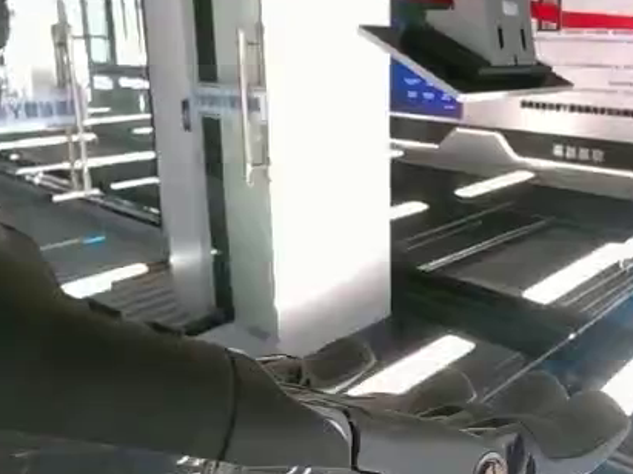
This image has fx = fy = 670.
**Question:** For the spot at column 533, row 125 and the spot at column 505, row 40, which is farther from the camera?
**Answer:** Of the spot at column 533, row 125 and the spot at column 505, row 40, the more distant from the viewpoint is the spot at column 533, row 125.

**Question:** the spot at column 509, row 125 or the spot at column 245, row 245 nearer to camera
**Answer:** The nearer to the camera, of the spot at column 509, row 125 and the spot at column 245, row 245, is the spot at column 245, row 245.

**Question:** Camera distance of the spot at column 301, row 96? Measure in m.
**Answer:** From the viewpoint of this photo, the spot at column 301, row 96 is 3.57 m away.

